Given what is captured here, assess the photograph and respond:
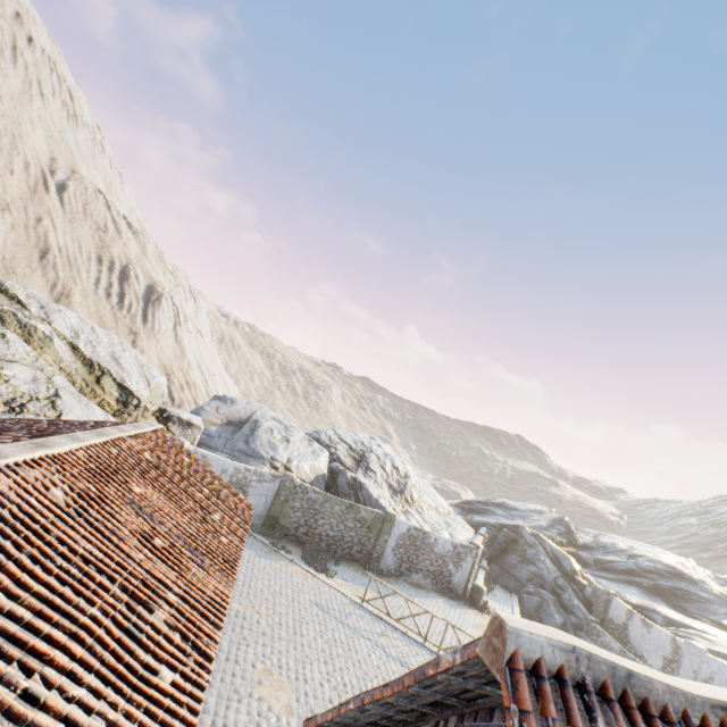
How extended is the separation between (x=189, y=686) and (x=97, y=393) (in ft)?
50.4

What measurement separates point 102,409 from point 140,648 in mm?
14767

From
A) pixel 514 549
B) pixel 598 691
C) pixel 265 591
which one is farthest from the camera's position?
pixel 514 549

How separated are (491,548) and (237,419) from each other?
23.3 meters

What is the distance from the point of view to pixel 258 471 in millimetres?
19609

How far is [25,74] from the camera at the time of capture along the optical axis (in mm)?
45719

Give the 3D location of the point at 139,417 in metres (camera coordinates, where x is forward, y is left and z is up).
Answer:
(17.31, 10.69, -2.57)

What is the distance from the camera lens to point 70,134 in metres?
51.8

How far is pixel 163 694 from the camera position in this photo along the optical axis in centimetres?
425

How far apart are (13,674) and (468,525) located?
35152 mm

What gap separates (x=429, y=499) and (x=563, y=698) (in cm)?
3483

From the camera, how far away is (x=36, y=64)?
49.5m

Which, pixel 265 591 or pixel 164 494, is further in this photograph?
pixel 265 591

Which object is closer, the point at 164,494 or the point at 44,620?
the point at 44,620

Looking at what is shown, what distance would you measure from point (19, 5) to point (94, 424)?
256 feet

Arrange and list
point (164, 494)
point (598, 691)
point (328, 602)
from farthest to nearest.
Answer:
point (328, 602) → point (164, 494) → point (598, 691)

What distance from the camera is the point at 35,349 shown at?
48.0 ft

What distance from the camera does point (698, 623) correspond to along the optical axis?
1054 inches

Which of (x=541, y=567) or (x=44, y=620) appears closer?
(x=44, y=620)

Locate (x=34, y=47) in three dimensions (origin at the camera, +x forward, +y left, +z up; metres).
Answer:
(50.16, 45.38, 43.65)

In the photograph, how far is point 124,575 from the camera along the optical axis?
5316mm

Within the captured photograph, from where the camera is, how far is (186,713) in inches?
166

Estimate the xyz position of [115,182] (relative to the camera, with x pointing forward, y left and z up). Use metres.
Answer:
(61.34, 41.89, 30.58)
